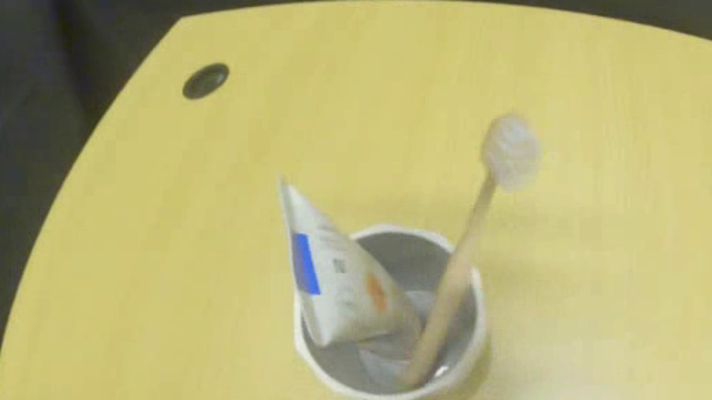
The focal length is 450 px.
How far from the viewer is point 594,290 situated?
262 mm

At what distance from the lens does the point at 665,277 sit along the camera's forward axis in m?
0.25

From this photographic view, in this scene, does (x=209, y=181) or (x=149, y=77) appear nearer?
(x=209, y=181)

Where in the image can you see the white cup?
[392,371]

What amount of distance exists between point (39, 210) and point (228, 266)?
78.6 cm

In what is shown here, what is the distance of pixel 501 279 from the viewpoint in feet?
0.93

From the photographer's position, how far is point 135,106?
0.48 m

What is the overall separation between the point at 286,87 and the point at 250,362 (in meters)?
0.29

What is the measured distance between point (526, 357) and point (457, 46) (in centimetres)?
32.4

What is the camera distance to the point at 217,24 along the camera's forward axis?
539 millimetres

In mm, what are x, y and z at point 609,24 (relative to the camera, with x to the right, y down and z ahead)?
(250, -225, 395)

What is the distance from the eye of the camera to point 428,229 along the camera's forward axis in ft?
1.04

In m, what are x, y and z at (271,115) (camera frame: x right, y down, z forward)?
(-0.079, -0.092, 0.414)

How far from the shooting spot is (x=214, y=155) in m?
0.40

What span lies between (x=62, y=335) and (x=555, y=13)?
598 millimetres

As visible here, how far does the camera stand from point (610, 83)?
0.35m

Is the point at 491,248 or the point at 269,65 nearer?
the point at 491,248

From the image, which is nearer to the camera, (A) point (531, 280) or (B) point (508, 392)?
(B) point (508, 392)
